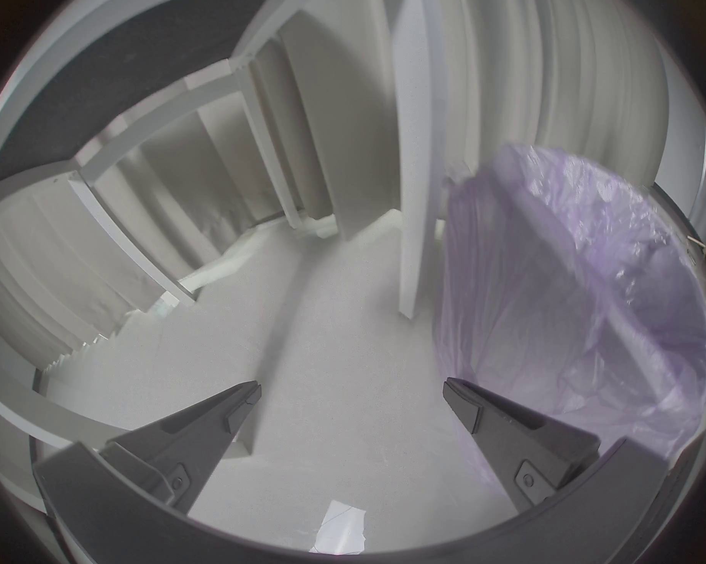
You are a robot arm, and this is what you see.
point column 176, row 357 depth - 31.4 centimeters.
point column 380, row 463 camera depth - 18.4 centimeters.
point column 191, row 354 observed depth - 31.6 centimeters.
